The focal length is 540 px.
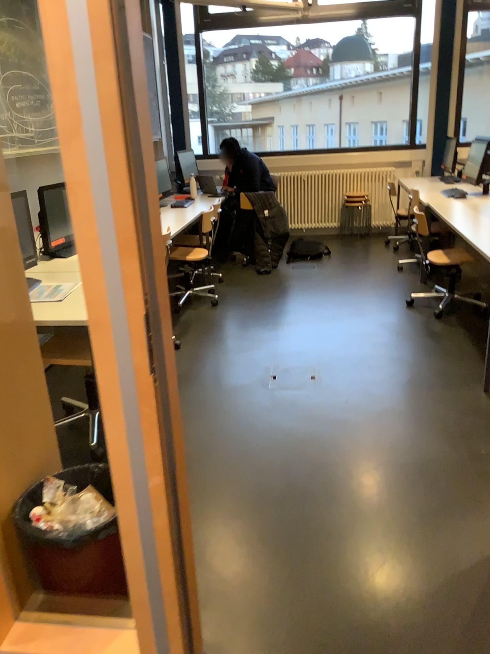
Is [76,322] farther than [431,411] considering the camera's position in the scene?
No

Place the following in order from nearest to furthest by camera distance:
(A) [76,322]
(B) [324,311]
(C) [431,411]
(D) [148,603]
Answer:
(D) [148,603]
(A) [76,322]
(C) [431,411]
(B) [324,311]

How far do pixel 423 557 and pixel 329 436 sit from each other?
2.68 feet

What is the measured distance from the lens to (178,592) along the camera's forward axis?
145cm

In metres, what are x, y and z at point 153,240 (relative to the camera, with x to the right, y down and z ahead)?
(-0.19, -0.17, 1.14)

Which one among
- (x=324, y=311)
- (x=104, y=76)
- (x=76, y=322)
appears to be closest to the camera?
(x=104, y=76)

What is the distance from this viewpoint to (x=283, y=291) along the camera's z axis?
489cm

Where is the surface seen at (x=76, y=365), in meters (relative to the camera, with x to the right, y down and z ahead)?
(-0.71, 0.19, 2.32)

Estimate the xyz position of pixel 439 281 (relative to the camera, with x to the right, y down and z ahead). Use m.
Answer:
(1.54, -0.31, 4.28)

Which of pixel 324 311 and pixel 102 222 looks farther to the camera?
pixel 324 311

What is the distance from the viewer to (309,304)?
4523 mm

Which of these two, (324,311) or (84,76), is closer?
(84,76)

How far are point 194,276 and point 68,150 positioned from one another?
3.76 m

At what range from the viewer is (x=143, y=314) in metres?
1.15

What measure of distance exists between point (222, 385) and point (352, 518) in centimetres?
133

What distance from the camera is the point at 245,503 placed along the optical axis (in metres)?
2.20

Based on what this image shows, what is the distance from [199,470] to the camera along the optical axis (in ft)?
8.04

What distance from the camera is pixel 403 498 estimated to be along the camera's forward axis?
2.18 m

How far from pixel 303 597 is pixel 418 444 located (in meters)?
1.05

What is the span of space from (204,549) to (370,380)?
1.57 meters

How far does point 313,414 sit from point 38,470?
1479mm

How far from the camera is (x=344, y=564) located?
6.14ft

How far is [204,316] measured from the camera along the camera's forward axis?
4363 millimetres
